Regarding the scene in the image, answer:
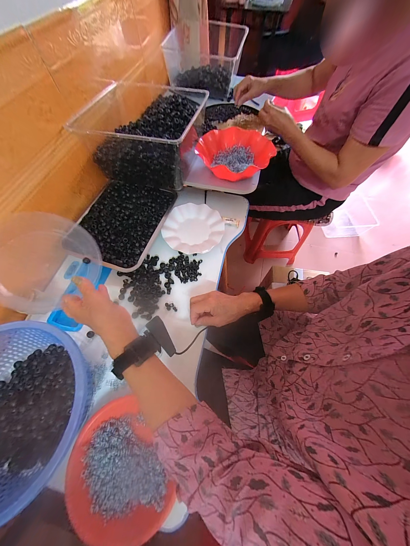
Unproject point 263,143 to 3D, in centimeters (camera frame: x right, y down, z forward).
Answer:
(18.8, -41.3, 59.5)

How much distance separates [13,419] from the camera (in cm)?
35.0

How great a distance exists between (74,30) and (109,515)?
96.1cm

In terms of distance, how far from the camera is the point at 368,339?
0.258 meters

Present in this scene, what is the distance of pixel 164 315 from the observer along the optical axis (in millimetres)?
463

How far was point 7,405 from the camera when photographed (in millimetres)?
365

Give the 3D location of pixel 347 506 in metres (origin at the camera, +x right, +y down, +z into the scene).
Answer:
(0.106, 0.174, 0.139)

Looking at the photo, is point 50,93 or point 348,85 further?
point 348,85

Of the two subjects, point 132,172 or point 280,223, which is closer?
point 132,172

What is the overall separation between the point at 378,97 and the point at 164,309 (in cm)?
75.2

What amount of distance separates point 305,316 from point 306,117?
8.298ft

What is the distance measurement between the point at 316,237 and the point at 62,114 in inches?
57.36

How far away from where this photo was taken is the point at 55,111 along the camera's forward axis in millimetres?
429

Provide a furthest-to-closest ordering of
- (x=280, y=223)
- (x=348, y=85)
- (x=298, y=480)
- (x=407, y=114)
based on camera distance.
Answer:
1. (x=280, y=223)
2. (x=348, y=85)
3. (x=407, y=114)
4. (x=298, y=480)

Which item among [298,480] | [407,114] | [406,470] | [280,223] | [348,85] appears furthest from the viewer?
[280,223]

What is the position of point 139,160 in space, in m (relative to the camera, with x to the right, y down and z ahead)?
(-0.170, -0.294, 0.485)

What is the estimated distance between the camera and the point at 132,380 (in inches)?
10.54

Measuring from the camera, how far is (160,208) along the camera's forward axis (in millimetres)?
572

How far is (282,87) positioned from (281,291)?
0.874 meters

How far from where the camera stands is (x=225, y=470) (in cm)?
20.5

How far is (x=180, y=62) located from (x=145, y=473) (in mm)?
1278

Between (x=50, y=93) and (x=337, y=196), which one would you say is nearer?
(x=50, y=93)

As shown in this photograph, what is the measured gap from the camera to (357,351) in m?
0.249
